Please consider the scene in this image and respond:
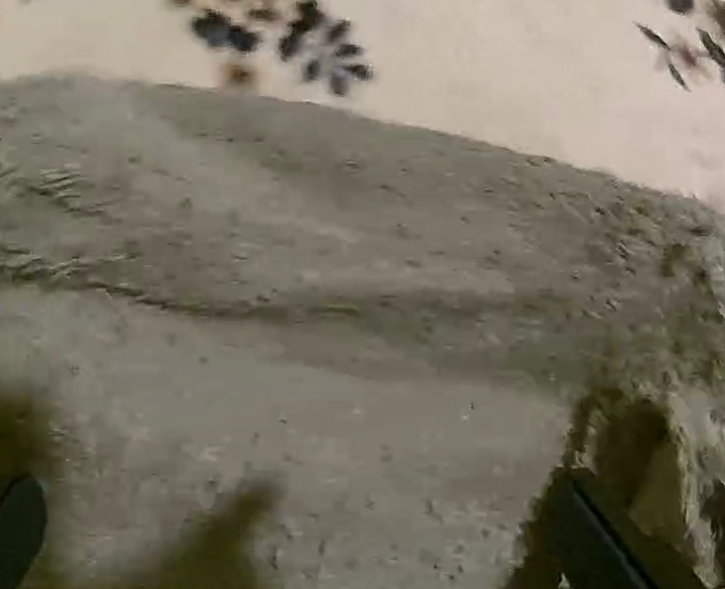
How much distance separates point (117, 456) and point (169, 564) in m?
0.049

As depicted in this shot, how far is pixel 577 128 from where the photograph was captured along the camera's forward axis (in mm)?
265

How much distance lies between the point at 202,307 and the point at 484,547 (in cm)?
16.0

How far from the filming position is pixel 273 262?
0.246 m

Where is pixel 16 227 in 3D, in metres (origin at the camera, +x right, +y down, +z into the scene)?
(-0.148, -0.030, 0.232)

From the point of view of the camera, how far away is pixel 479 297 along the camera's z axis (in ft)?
0.833

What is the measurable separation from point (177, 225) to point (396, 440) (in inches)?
5.02

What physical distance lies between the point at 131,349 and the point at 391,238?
116mm

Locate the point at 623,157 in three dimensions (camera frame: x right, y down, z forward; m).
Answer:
(0.124, -0.064, 0.265)

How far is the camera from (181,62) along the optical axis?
24.9cm

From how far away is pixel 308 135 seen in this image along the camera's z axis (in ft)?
0.825

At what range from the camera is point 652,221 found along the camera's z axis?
0.254 meters

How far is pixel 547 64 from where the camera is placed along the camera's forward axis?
0.271m

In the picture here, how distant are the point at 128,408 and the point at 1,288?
77 mm

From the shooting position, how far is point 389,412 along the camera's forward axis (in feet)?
0.824

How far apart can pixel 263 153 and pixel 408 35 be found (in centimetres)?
8.9

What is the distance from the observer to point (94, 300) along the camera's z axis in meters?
0.233

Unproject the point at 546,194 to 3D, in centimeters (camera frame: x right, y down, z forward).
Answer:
(8.0, -4.3, 25.4)
